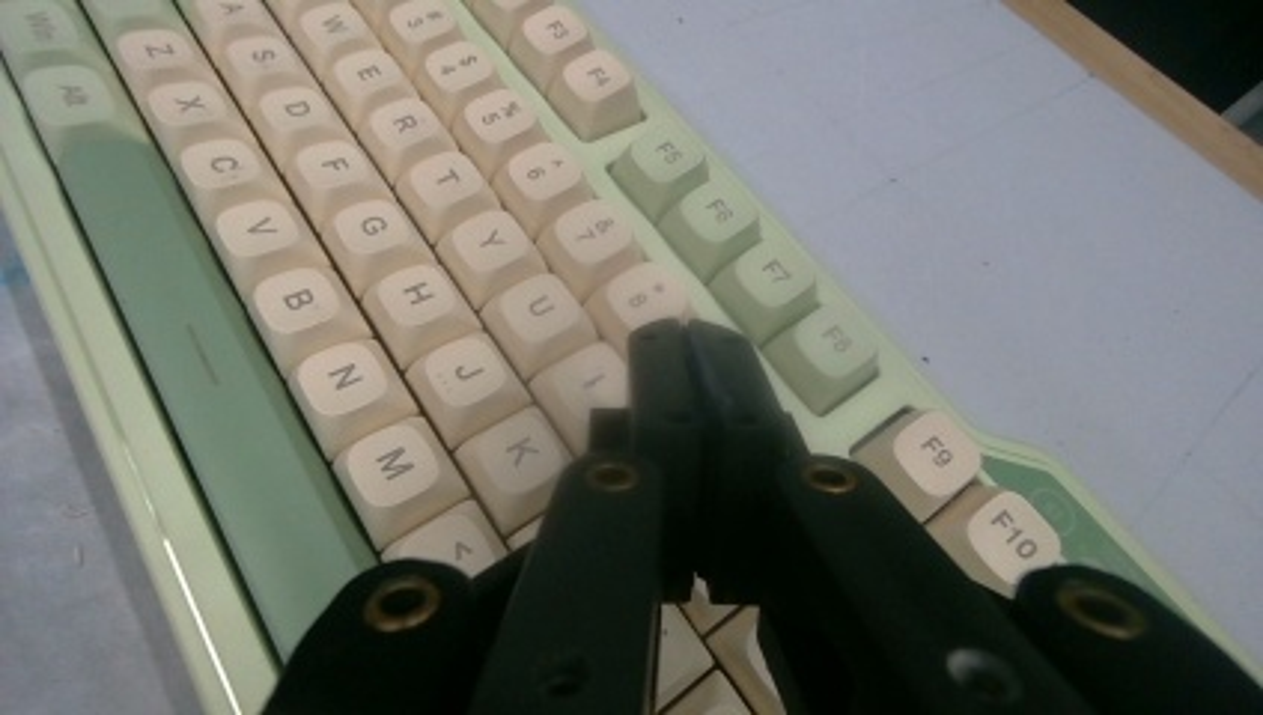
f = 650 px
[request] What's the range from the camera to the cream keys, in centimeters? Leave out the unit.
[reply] 13.3
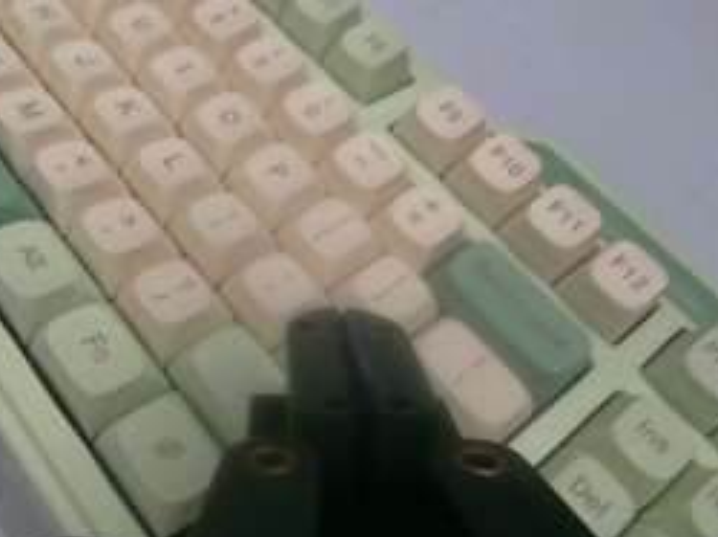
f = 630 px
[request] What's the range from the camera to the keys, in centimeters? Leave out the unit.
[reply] 13.9
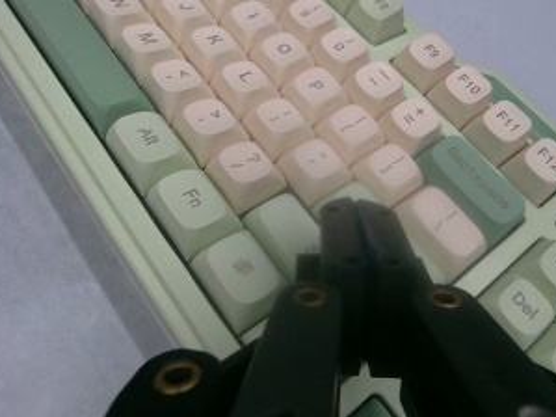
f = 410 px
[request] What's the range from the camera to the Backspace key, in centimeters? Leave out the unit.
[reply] 12.5
